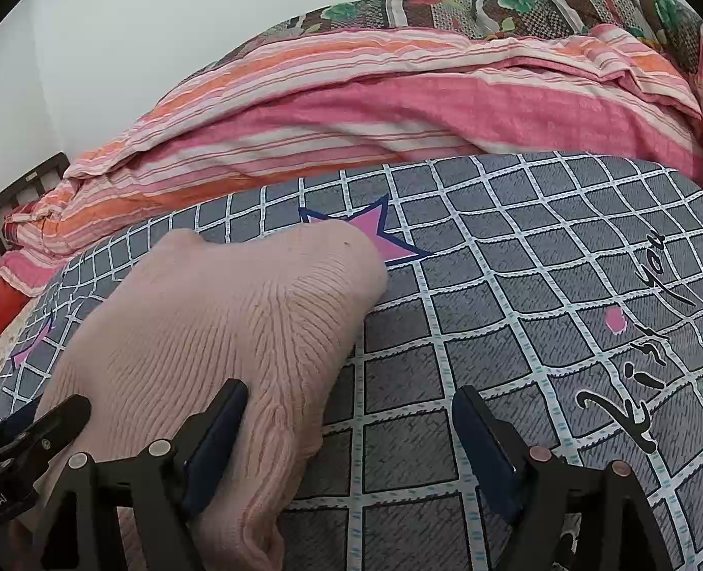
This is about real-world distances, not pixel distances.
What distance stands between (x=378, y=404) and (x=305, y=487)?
0.05m

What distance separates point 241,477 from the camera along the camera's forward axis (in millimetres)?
78

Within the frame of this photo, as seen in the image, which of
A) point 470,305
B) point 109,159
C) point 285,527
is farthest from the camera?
point 109,159

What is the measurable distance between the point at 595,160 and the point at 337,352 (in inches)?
11.91

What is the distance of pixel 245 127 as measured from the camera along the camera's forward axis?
0.32m

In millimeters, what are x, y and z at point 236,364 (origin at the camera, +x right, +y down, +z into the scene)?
(-45, 30, 114)

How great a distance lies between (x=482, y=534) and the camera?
0.07 metres

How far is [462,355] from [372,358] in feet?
0.15

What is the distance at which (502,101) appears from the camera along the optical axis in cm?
25.2

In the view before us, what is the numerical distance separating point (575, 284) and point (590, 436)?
10.7 centimetres

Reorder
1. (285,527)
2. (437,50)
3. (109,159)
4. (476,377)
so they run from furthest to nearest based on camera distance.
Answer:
(109,159)
(437,50)
(476,377)
(285,527)

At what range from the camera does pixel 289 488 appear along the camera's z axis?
3.34 inches

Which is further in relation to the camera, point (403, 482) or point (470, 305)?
point (470, 305)

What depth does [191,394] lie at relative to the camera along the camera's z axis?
10.7 cm

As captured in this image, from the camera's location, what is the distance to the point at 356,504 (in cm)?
9.6

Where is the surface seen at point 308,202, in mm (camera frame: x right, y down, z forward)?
(-41, -79, 289)

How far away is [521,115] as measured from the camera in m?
0.25

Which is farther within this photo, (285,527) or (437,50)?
(437,50)

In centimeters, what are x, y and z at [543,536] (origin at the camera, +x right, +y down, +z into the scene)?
(3.9, 5.0, 3.9)

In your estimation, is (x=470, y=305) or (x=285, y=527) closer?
(x=285, y=527)

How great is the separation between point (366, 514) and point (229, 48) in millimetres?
739

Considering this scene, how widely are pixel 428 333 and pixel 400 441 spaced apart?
63 mm

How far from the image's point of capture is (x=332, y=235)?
178 mm
